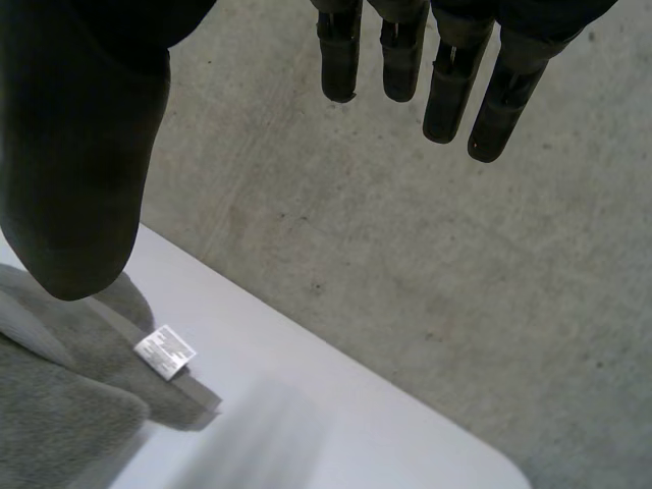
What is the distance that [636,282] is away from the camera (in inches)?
22.59

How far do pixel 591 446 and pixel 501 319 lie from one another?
0.243 metres

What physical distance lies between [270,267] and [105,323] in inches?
13.49

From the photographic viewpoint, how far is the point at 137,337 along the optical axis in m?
0.399

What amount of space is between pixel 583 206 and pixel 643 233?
0.088 meters

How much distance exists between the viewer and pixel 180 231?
0.740m

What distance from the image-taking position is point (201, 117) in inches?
27.44

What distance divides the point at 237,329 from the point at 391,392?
270 millimetres

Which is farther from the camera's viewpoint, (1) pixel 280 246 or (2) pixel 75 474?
(1) pixel 280 246

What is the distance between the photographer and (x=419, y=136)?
0.617 metres

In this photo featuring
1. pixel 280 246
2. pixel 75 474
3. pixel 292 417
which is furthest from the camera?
pixel 280 246

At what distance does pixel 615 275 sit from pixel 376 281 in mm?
349

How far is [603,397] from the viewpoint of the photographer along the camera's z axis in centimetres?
60.6

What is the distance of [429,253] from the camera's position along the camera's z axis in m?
0.639

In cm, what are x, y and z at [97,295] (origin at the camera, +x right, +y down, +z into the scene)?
(-23.7, 5.8, 42.1)

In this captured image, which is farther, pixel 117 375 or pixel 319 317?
pixel 319 317

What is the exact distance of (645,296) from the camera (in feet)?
1.883

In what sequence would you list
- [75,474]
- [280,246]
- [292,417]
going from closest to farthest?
[75,474], [292,417], [280,246]

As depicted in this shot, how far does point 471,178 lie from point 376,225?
16.1 cm

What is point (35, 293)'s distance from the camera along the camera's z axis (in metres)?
0.363

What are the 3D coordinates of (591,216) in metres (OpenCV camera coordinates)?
(0.389, -0.036, 0.576)

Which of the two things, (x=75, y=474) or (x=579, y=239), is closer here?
(x=75, y=474)

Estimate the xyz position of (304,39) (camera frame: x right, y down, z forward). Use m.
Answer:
(-0.029, -0.322, 0.636)
